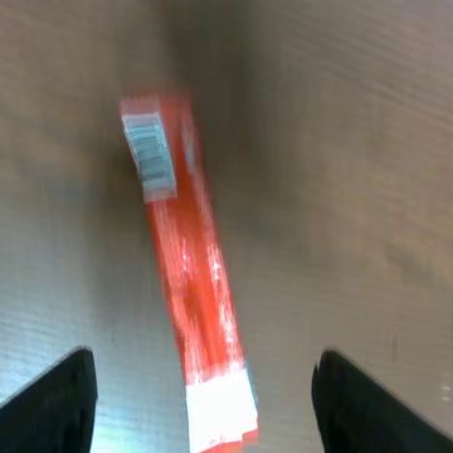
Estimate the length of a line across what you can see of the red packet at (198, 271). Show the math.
Real span: about 2.8 cm
Opposite edges: (161, 279), (224, 266)
Span in pixels = sqrt((224 - 161)^2 + (279 - 266)^2) = 64 px
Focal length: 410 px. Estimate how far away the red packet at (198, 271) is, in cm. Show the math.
Depth = focal length * real span / span in pixels = 410 * 2.8 / 64 = 17.9 cm
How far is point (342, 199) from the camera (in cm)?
19.9
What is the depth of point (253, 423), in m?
0.185
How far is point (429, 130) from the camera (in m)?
0.211
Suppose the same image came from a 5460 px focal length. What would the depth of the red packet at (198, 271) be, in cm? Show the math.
Depth = focal length * real span / span in pixels = 5460 * 2.8 / 64 = 238.9 cm
